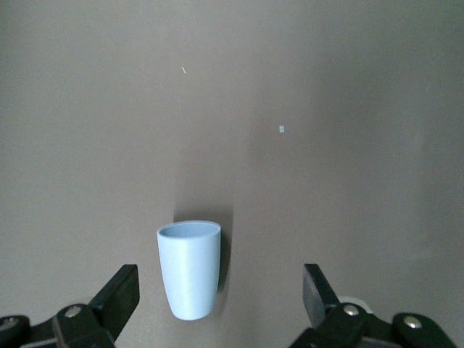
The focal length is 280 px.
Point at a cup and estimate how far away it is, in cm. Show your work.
Location: (189, 244)
Edges: (188, 221), (188, 320)
Size in pixels = 320 - 221 = 99 px
Actual size: about 12.3 cm
Depth = focal length * actual size / size in pixels = 280 * 12.3 / 99 = 34.8 cm
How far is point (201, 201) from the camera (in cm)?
38.7
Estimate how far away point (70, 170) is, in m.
0.385
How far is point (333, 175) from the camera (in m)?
0.389
